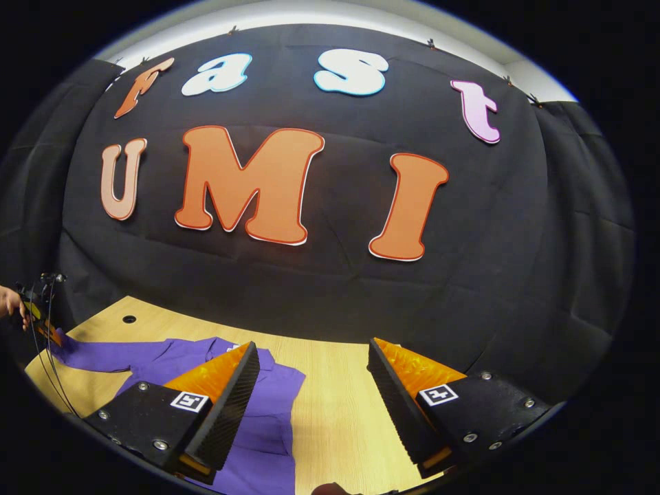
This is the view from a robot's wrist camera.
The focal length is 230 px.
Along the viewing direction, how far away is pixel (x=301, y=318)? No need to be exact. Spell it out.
Sixty-five centimetres
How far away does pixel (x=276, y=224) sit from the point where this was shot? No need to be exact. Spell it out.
Fifty centimetres
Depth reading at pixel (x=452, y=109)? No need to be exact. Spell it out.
Forty-two centimetres
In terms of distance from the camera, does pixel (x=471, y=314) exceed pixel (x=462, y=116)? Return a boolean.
True
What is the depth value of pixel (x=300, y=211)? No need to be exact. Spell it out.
Fifty centimetres
